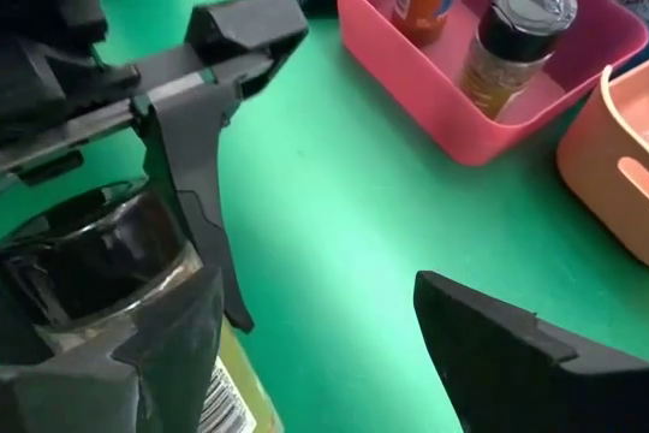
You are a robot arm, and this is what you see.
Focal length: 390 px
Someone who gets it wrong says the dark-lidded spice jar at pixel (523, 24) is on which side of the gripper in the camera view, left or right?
left
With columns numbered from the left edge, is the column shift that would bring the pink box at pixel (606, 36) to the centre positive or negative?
negative
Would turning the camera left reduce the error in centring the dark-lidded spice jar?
no
